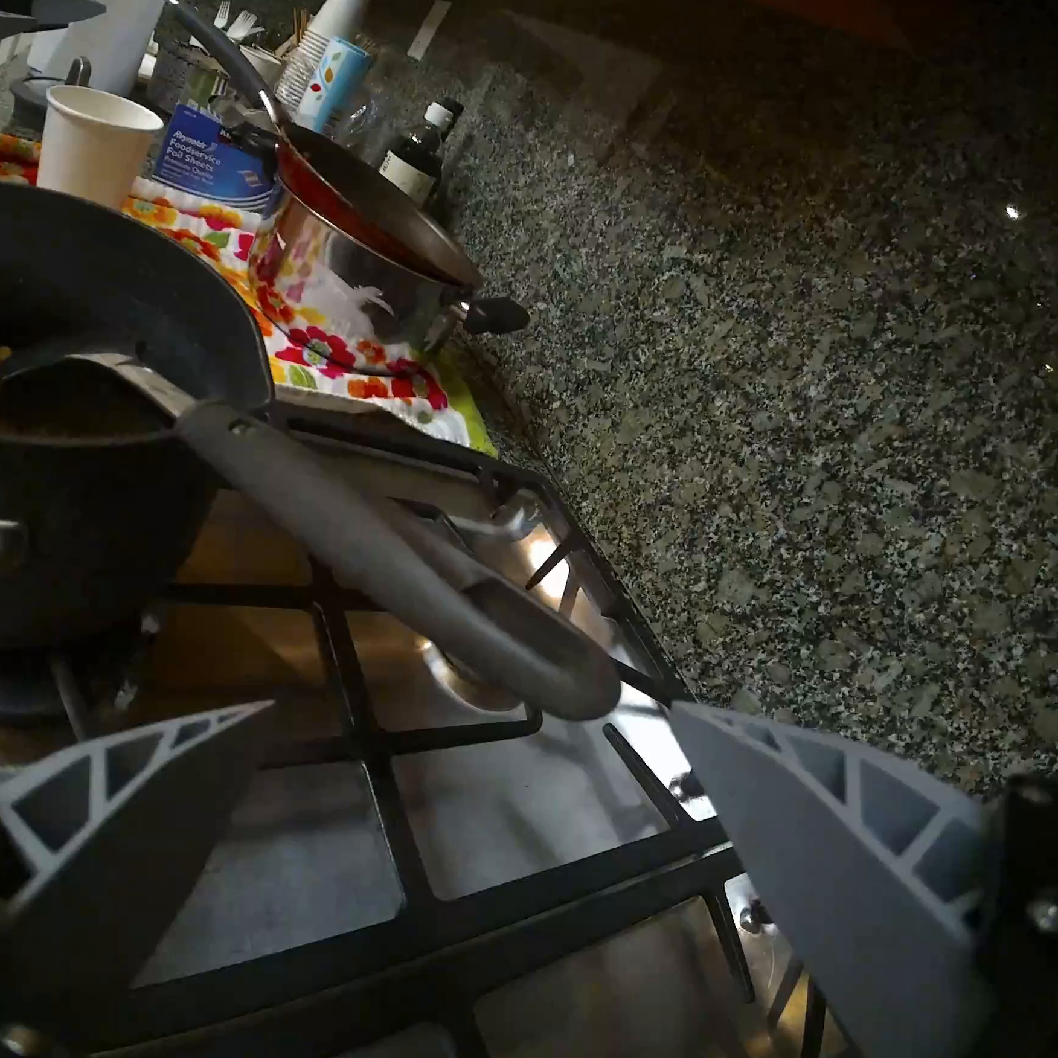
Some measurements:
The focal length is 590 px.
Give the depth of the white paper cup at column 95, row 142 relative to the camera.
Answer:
About 0.332 m.
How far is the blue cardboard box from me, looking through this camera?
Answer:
I'd estimate 0.529 m.
